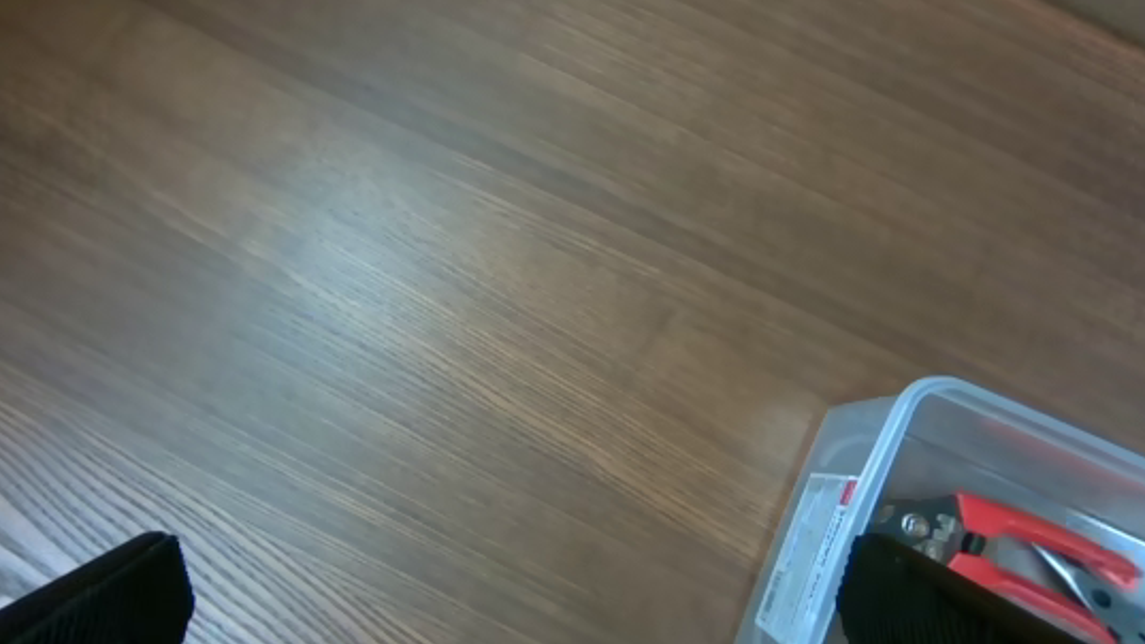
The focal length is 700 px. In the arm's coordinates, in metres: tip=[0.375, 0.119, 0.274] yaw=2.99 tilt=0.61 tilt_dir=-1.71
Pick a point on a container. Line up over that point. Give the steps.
Container: at (986, 429)
Where the gripper would land: (522, 462)
Error right in the picture: about 0.201 m
Error up in the picture: about 0.019 m
Picture right, in the arm's axes = (cos(yaw), sin(yaw)) = (cos(2.99), sin(2.99)) = (-0.989, 0.151)
Picture up, in the arm's axes = (-sin(yaw), cos(yaw)) = (-0.151, -0.989)
Move = error right * picture right + error up * picture up = 0.201 * (-0.989, 0.151) + 0.019 * (-0.151, -0.989) = (-0.202, 0.012) m
Goal = tip + move = (0.375, 0.119) + (-0.202, 0.012) = (0.173, 0.131) m
Distance to move = sqrt((-0.202)^2 + 0.012^2) = 0.202 m
Already lined up (within 0.02 m)? 0.202 >= 0.02, so no
